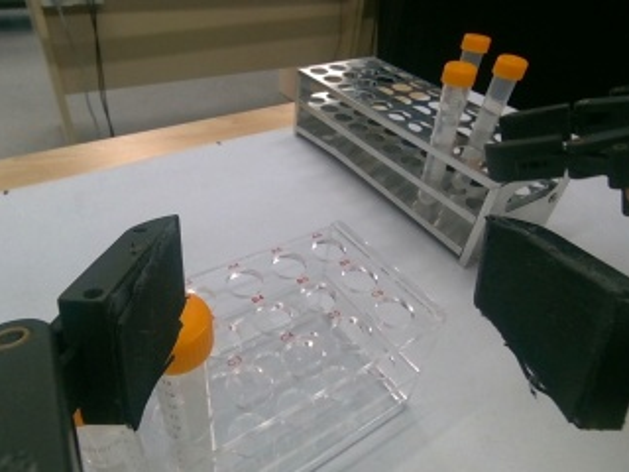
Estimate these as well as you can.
What is the distance between the camera and the metal rack near 380,118 in centimeters? No need to be exact. roughly 35 cm
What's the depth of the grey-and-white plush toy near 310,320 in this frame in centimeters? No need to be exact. I can't see the grey-and-white plush toy here.
